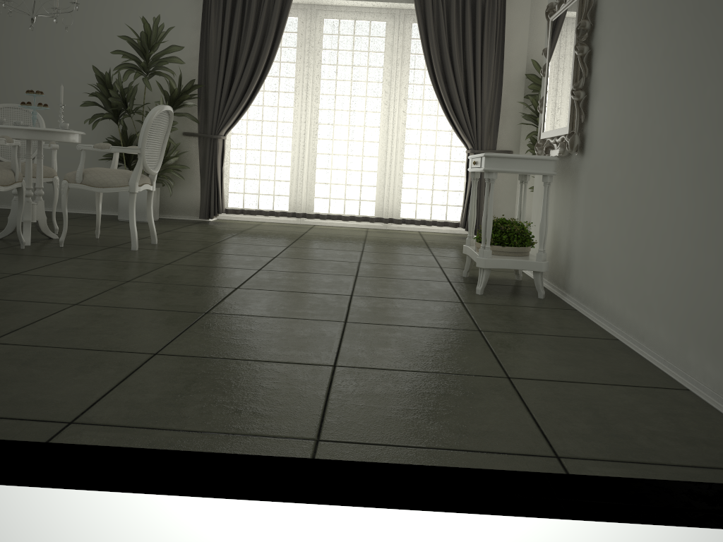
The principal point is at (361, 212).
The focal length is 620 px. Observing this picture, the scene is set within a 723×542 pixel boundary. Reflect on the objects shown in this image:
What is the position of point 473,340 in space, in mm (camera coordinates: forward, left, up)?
(2546, -457, -525)

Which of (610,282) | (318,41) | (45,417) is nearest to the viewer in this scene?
(45,417)

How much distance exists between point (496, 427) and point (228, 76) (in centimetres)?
562

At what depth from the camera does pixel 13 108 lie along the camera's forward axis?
5.38m

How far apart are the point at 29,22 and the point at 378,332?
629 centimetres

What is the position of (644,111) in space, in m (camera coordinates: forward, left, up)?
(2.65, -1.20, 0.43)

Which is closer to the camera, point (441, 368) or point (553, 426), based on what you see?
point (553, 426)

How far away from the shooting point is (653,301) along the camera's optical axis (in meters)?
2.45

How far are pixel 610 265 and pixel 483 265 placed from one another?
76 centimetres

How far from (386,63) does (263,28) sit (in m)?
1.37

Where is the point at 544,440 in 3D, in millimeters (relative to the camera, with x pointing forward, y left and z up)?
(1609, -473, -588)

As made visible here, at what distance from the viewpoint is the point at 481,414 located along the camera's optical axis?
1757 millimetres

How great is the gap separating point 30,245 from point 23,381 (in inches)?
117

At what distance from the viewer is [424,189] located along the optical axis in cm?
688

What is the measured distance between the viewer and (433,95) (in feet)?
22.3

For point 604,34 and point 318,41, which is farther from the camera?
point 318,41

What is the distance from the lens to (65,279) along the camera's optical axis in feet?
10.8

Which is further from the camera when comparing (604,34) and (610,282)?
(604,34)

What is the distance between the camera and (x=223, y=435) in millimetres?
1528

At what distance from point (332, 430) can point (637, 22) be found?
2253mm

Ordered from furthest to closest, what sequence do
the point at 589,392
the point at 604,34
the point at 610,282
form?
the point at 604,34 → the point at 610,282 → the point at 589,392

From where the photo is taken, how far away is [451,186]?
6864 mm

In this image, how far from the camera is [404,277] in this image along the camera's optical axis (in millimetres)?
3969
